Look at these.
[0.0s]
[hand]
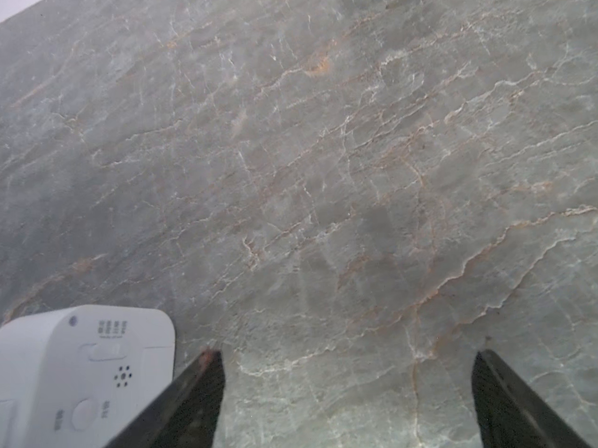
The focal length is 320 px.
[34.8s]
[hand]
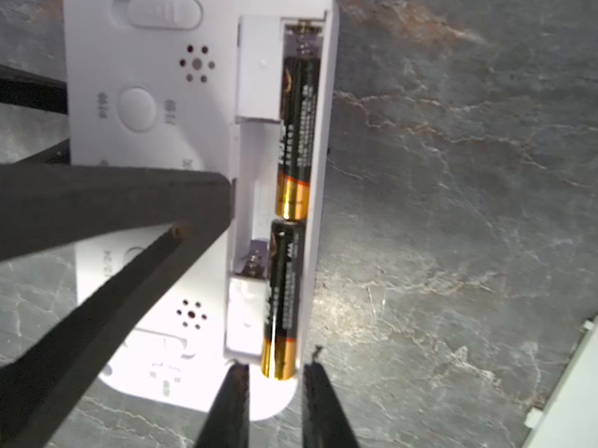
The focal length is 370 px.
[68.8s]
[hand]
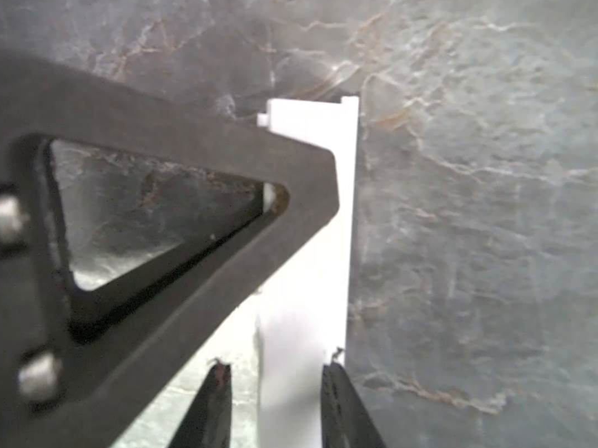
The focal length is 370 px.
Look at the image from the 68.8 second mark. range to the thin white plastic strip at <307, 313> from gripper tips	0.021 metres
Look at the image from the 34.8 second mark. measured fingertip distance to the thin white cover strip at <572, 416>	0.134 metres
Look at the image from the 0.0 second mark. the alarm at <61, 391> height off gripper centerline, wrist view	down by 0.048 metres
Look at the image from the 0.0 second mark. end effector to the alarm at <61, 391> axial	0.024 metres
